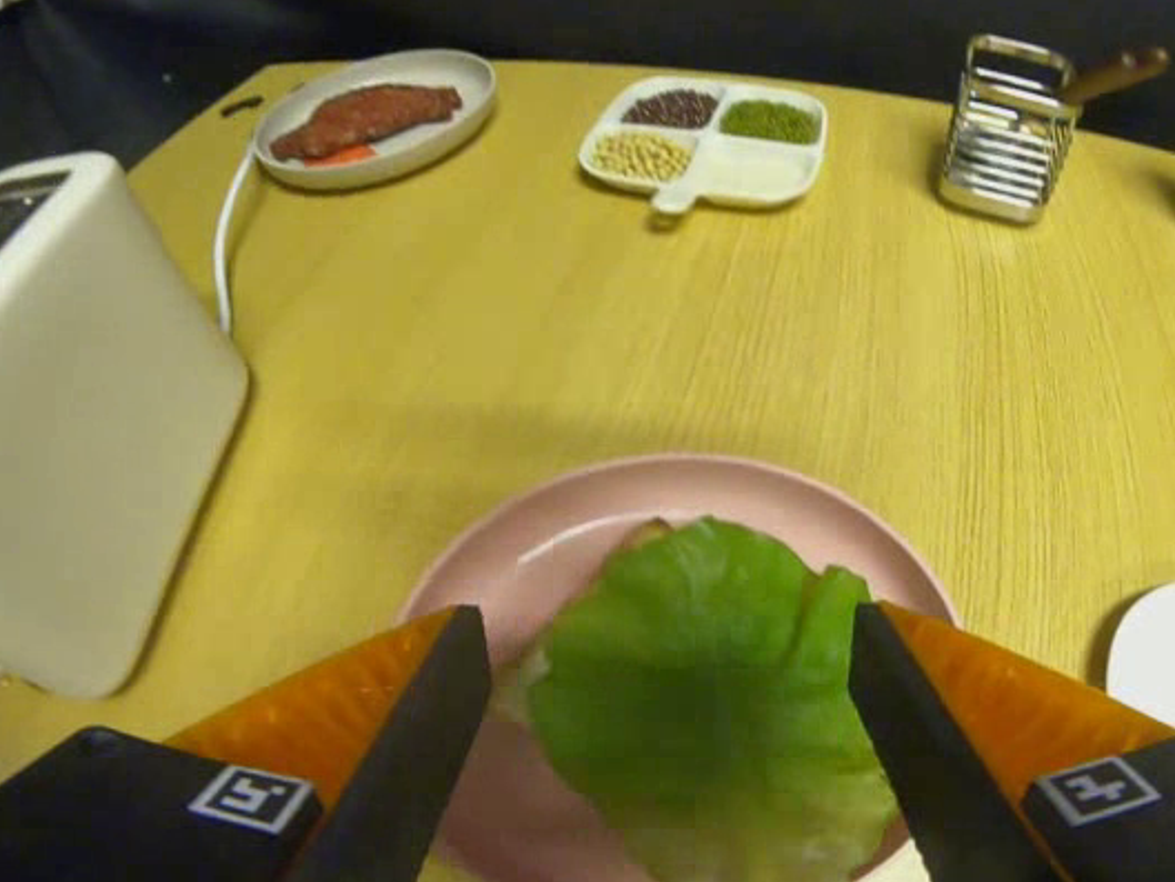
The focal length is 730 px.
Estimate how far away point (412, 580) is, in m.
0.262
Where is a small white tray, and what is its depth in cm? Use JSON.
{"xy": [742, 172], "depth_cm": 45.1}
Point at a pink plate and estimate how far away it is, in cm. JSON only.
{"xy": [527, 832], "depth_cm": 18.2}
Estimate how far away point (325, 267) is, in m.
0.417
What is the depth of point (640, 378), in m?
0.347
